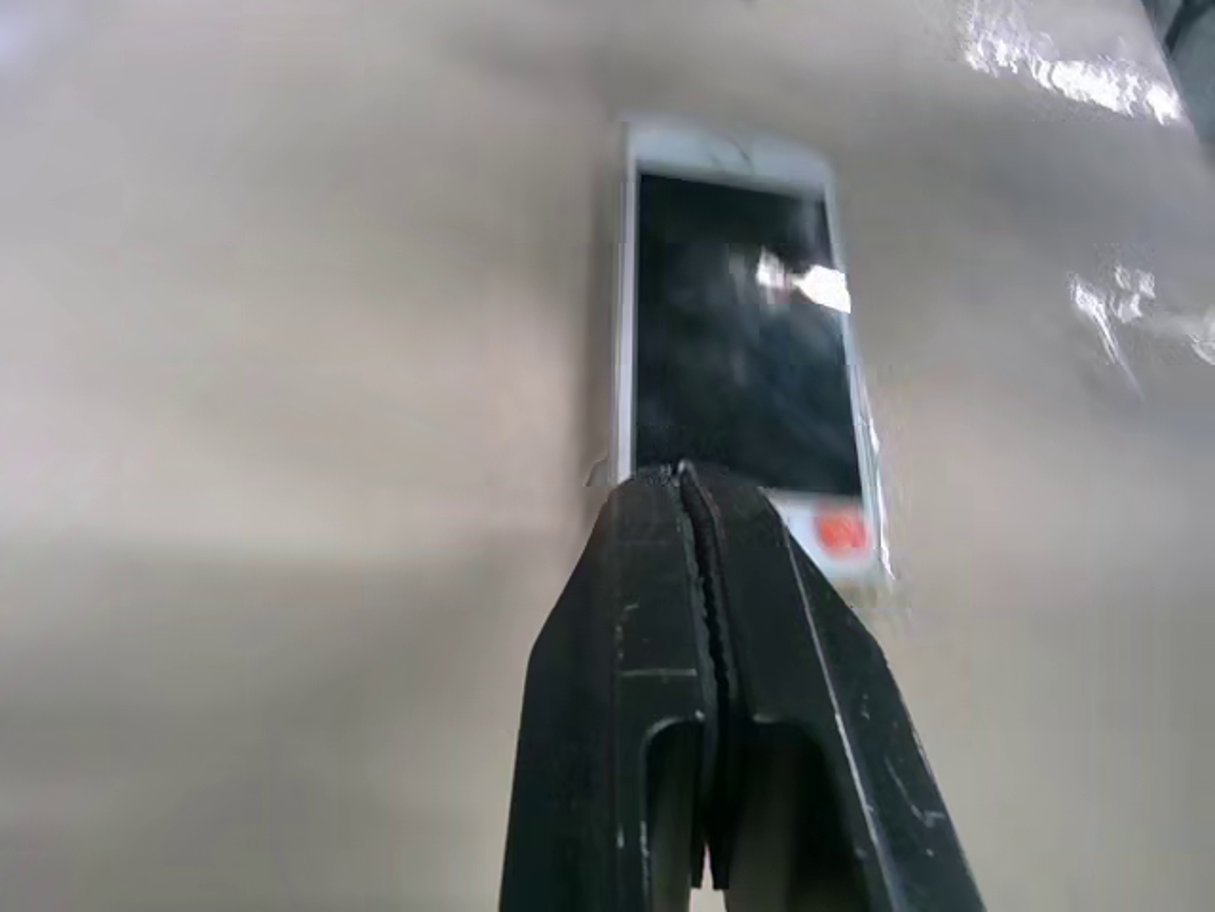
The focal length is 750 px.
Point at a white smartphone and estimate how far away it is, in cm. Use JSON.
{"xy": [741, 380], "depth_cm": 16.7}
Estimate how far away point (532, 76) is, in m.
0.212
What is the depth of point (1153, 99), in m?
0.270
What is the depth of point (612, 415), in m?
0.161
